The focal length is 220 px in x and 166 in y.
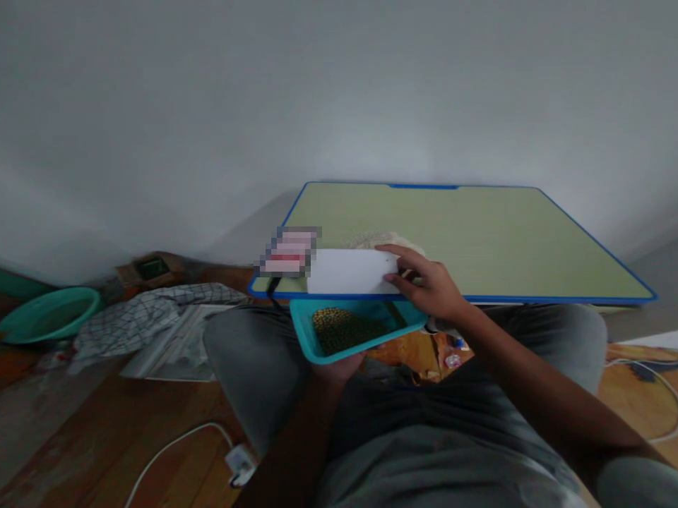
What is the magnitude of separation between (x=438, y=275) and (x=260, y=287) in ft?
0.858

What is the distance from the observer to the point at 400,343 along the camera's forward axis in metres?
0.882

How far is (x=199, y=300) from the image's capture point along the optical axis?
3.396 ft

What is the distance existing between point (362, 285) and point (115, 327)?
1099mm

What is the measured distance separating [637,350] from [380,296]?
1227 millimetres

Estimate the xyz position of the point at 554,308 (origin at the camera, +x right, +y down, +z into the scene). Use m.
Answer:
(0.454, 0.155, 0.398)

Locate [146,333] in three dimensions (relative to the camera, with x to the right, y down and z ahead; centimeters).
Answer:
(-67.2, 38.2, 92.8)

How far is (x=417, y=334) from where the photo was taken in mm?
888

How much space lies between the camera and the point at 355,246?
409mm

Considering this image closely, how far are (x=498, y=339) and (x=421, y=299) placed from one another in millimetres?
109

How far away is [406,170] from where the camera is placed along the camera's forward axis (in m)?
0.601

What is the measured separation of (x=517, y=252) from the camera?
43.1 centimetres

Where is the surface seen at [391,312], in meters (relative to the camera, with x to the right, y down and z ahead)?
(0.102, 0.152, 0.417)

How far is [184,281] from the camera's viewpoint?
1177 mm

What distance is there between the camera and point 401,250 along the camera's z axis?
0.900 ft

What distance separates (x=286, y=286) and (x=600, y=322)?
59.2 cm

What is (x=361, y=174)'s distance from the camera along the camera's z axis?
0.643 meters
